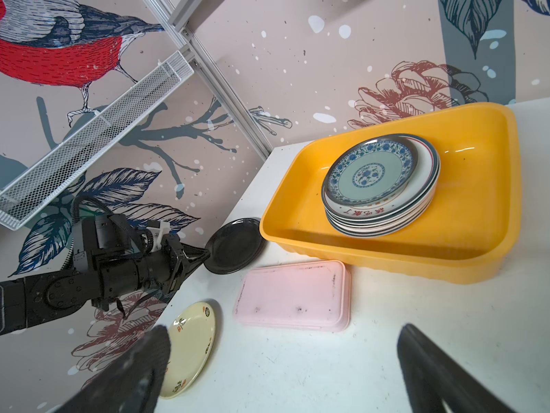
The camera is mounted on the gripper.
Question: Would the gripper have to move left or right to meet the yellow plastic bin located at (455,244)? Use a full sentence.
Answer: Measured against the claw, the yellow plastic bin located at (455,244) lies right.

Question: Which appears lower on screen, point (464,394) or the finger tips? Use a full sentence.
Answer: In the photo, point (464,394) appears lower than the finger tips.

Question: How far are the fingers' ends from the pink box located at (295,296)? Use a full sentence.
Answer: The gap from the gripper tips to the pink box located at (295,296) is around 26.3 cm.

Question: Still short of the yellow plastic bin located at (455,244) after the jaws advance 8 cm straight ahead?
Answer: Yes

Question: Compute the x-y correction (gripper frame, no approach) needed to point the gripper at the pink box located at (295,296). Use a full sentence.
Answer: The sideways and vertical offset from the gripper's axis to the pink box located at (295,296) is 2.0 cm to the right and 18.3 cm down.

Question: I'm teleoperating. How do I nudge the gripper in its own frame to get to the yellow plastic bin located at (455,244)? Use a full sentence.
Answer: In the gripper's own frame, the offset from the fingertips to the yellow plastic bin located at (455,244) is 21.9 cm to the right, 8.7 cm down and 17.4 cm forward.

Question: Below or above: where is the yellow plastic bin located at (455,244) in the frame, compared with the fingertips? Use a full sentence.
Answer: In the frame, the yellow plastic bin located at (455,244) is above the fingertips.

